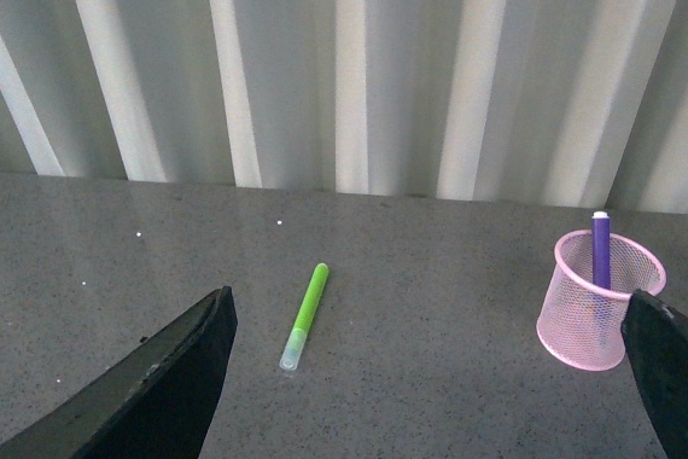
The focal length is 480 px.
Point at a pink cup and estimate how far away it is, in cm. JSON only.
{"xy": [593, 300], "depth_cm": 39.0}
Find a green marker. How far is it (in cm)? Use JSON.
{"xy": [305, 315], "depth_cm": 46.5}
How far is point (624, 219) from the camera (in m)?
0.665
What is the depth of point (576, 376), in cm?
42.8
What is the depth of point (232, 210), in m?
0.637
